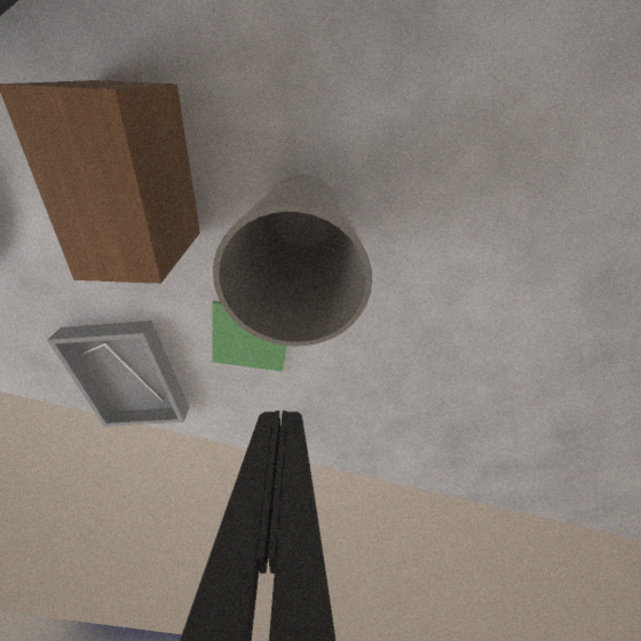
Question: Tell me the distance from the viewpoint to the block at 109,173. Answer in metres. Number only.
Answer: 0.176

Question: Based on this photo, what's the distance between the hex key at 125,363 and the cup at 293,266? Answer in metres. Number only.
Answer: 0.205

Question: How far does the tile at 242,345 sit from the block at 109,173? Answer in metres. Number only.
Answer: 0.187

